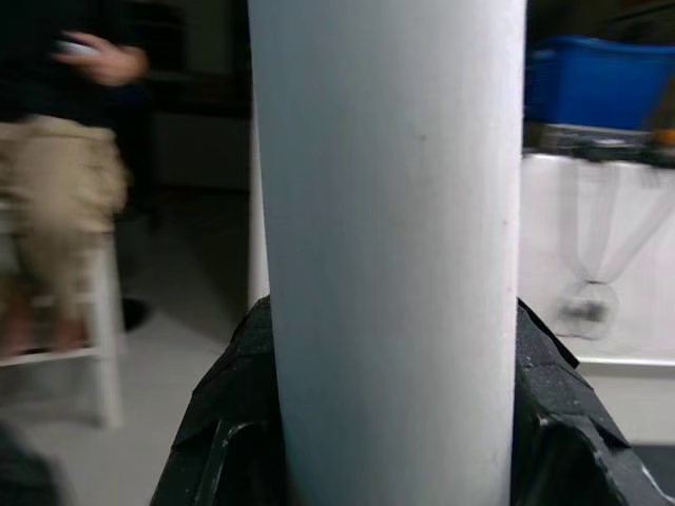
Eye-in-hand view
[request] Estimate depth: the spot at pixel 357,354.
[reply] That's 5.5 centimetres.
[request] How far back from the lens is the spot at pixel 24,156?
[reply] About 90.9 centimetres.
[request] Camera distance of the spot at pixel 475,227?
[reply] Depth: 5.4 centimetres.
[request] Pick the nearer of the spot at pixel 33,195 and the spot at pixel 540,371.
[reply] The spot at pixel 540,371 is nearer.
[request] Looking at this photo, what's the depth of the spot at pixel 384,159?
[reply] That's 5.3 centimetres.
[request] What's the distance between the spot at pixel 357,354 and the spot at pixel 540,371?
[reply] Roughly 3.1 centimetres in a straight line.
